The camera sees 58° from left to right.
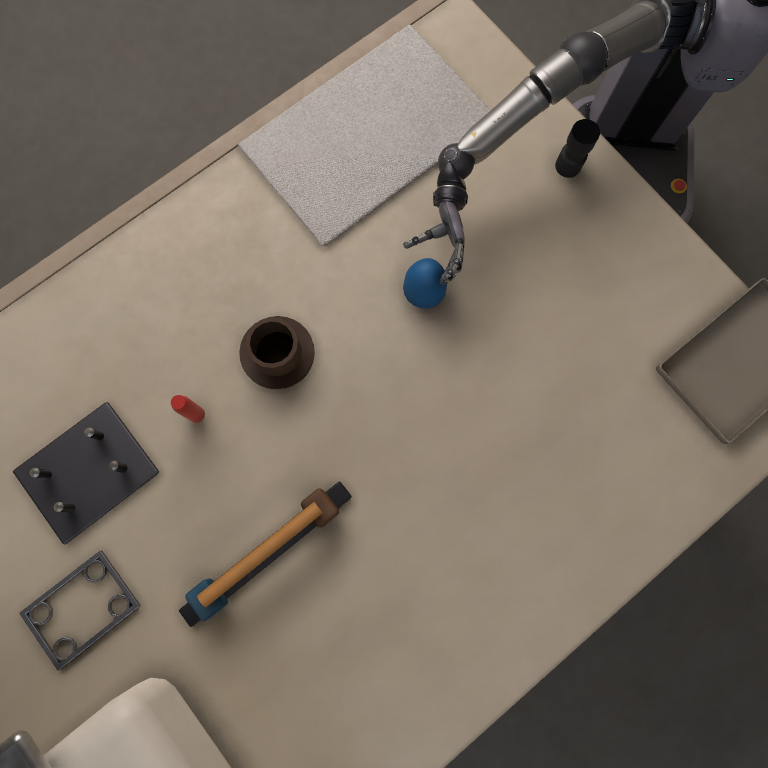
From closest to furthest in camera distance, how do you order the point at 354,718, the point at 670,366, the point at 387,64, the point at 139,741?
the point at 139,741, the point at 354,718, the point at 670,366, the point at 387,64

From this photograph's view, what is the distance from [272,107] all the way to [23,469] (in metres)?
0.91

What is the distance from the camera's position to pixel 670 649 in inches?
78.65

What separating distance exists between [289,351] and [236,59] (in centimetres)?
150.1

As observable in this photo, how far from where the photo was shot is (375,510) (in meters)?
1.32

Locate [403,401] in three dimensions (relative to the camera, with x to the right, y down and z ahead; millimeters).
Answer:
(39, 35, 1370)

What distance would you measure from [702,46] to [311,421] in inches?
43.05

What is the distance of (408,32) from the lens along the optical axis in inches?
60.39

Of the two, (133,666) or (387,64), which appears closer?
(133,666)

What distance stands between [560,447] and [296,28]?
6.094 ft

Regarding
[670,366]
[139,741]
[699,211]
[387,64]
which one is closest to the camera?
[139,741]

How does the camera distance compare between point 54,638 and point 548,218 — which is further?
point 548,218

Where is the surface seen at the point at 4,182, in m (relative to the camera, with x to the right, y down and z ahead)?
(-1.258, -0.668, 2.285)

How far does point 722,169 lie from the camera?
232.3cm

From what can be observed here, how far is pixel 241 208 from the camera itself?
145.4 cm

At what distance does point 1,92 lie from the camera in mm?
2355

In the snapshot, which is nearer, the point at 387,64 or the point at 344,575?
the point at 344,575

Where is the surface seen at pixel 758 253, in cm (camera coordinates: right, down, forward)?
(122.8, -42.8, 226.0)

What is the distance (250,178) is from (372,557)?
0.83m

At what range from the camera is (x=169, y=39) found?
2.41 m

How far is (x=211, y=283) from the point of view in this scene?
1.42 metres

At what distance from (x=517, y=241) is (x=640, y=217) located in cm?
26.9

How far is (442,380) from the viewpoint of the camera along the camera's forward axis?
1.38 m
